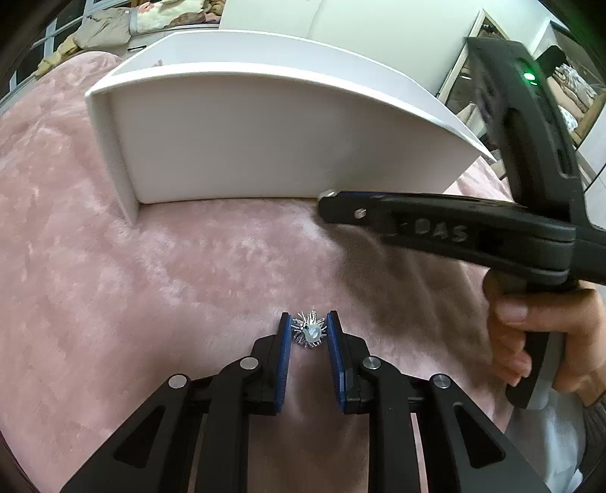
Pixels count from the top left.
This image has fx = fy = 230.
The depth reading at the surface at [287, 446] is 0.08 m.
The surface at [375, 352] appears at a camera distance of 0.12 m.
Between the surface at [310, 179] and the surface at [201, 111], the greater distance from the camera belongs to the surface at [310, 179].
